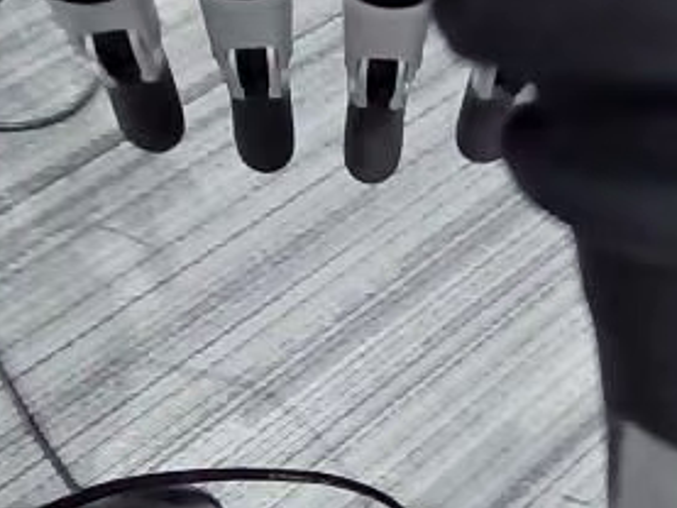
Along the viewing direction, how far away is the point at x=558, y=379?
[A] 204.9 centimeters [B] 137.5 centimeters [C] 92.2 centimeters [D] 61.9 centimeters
D
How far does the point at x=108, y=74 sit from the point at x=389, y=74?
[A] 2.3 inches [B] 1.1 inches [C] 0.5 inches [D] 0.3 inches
A
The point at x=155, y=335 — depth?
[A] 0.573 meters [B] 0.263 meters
A
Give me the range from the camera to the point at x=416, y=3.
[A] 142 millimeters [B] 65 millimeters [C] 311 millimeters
A
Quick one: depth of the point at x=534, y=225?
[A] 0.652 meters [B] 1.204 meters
A
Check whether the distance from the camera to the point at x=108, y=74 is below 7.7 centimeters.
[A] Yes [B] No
B
